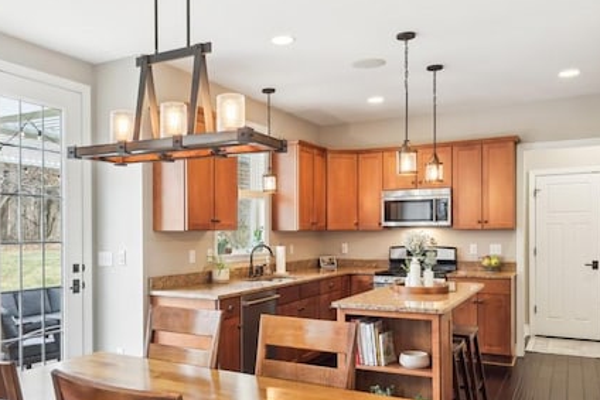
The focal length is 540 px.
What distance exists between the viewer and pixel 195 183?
4264mm

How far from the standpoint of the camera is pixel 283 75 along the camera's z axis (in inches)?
189

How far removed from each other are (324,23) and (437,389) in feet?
7.80

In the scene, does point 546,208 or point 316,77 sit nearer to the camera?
point 316,77

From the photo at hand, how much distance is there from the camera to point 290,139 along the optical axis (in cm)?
625

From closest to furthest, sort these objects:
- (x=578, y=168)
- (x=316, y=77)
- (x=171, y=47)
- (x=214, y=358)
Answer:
(x=214, y=358)
(x=171, y=47)
(x=316, y=77)
(x=578, y=168)

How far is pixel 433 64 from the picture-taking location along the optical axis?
4576mm

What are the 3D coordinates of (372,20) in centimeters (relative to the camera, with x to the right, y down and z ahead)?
(45, -114, 361)

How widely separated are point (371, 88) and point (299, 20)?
1.86m

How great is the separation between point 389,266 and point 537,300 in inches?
79.5

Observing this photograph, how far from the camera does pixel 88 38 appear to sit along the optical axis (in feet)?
12.3

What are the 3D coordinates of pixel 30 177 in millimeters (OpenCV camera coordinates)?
(-1897, -162, 3698)

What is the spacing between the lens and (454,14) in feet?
11.7

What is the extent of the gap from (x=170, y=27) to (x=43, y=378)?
7.85 feet

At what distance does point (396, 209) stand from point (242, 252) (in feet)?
6.39

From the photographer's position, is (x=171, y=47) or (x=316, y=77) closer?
(x=171, y=47)

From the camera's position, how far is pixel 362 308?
3337 mm

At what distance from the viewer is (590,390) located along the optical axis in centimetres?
464

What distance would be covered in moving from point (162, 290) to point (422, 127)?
12.4 ft

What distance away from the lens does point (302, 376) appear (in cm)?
217

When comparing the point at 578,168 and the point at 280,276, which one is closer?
the point at 280,276

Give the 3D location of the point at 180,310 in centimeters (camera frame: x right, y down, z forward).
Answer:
(-55, 51, 245)

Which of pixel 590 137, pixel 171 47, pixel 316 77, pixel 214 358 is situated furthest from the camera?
pixel 590 137
